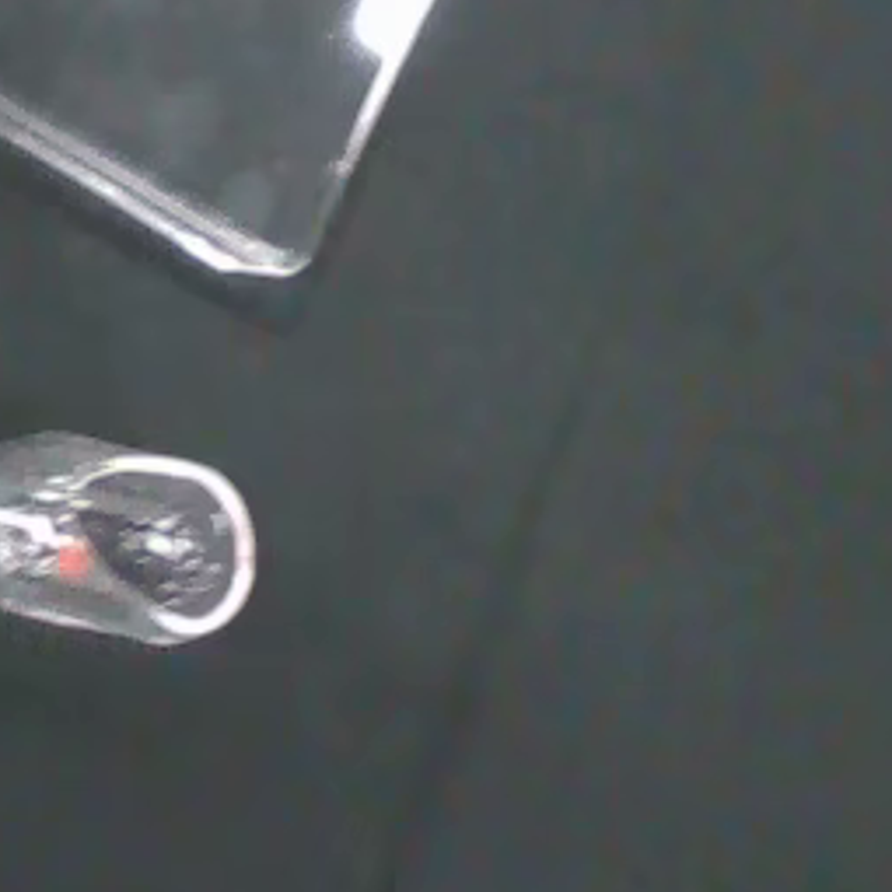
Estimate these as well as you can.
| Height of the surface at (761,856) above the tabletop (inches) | 0 |
